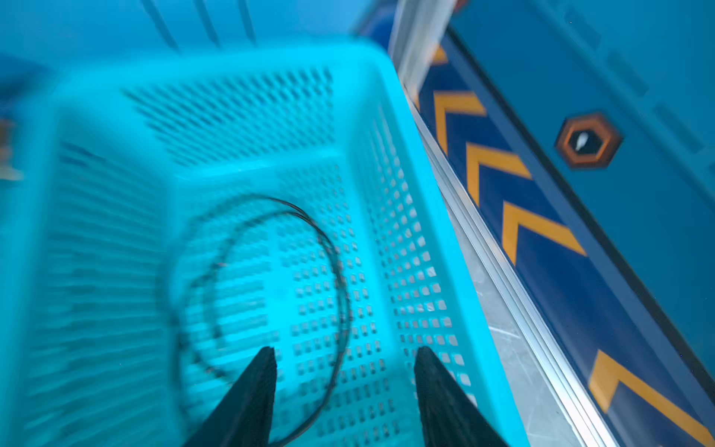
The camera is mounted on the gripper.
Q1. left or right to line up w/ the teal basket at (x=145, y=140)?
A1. I'd say left.

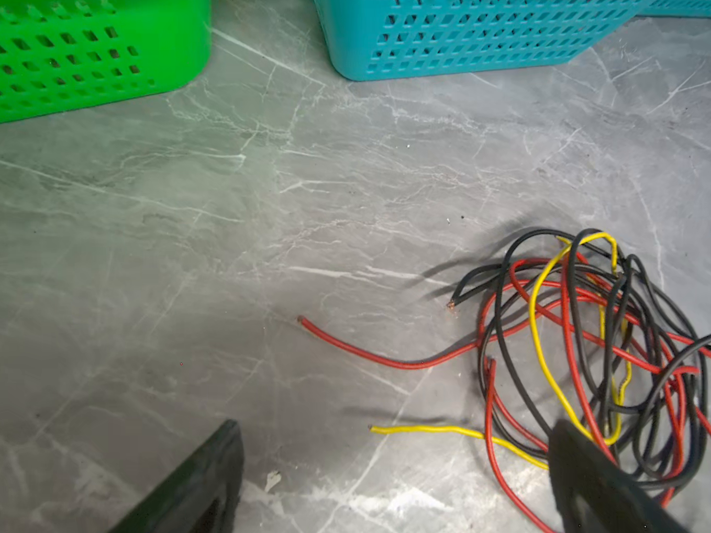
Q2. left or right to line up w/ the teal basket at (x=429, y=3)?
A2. I'd say right.

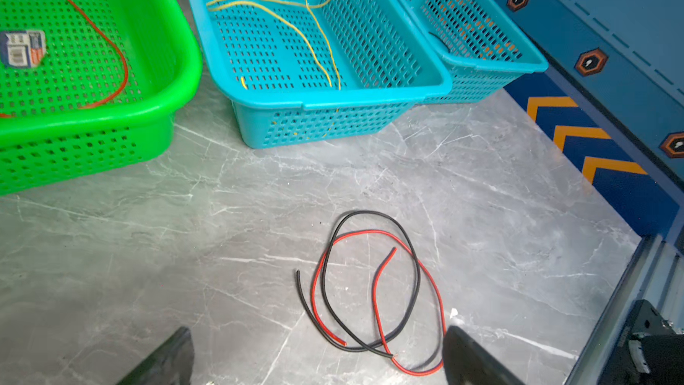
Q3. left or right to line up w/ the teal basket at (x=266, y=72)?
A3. I'd say left.

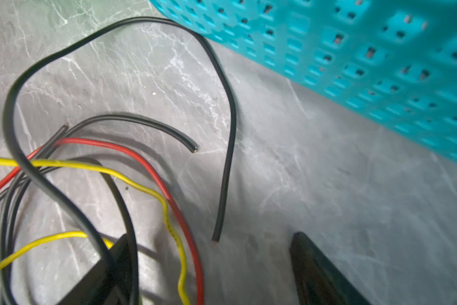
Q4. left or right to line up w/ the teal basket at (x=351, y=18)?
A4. I'd say right.

